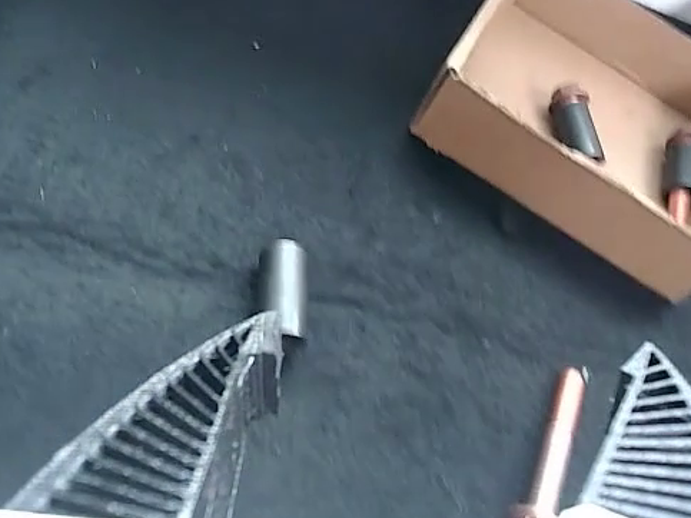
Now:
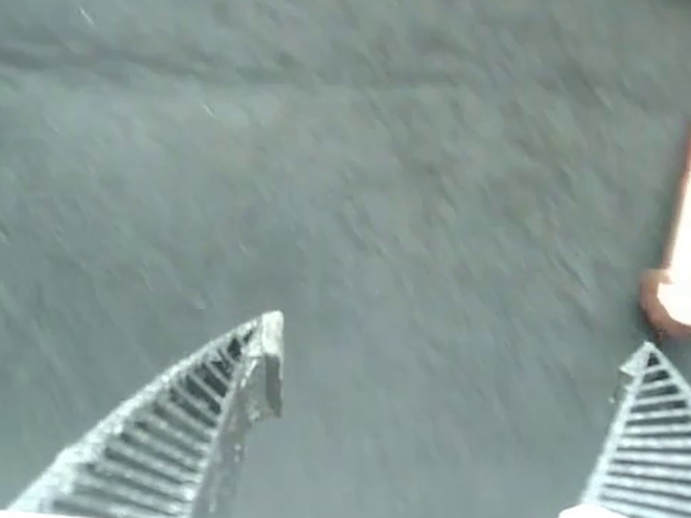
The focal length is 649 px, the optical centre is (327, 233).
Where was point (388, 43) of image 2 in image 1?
[309, 265]
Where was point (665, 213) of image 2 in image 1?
[535, 457]
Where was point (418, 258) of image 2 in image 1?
[311, 467]
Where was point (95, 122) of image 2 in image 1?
[23, 285]
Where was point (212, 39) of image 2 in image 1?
[154, 232]
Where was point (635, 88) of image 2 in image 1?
[512, 340]
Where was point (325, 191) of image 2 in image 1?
hidden
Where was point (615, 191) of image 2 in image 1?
[493, 429]
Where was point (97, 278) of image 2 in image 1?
out of view
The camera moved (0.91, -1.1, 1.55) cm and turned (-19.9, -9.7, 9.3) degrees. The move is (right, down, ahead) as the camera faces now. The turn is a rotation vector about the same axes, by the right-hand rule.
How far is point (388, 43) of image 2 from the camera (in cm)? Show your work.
Same point in image 1: (309, 265)
Lens distortion: small
With the camera's turn undone = (309, 265) rotated by (19.9, 9.7, -9.3) degrees = (408, 27)
Parallax in x = 408 - 388 = 20 px
Pixels from centre = 408 - 327 = 81 px
Depth = (focal length * move right - pixels from centre * move ahead) / parallax = (649 * 0.91 - 81 * 1.55) / 20 = (590.59 - 125.55) / 20 = 465.04 / 20 = 23.3 cm
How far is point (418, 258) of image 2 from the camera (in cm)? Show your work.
Same point in image 1: (311, 467)
Lens distortion: small
With the camera's turn undone = (311, 467) rotated by (19.9, 9.7, -9.3) degrees = (438, 225)
Parallax in y = 225 - 258 = -33 px
Pixels from centre = 225 - 233 = -8 px
Depth = (focal length * move down - pixels from centre * move ahead) / parallax = (649 * (-1.1) - (-8) * 1.55) / (-33) = (-713.9 - (-12.4)) / (-33) = -701.5 / (-33) = 21.3 cm
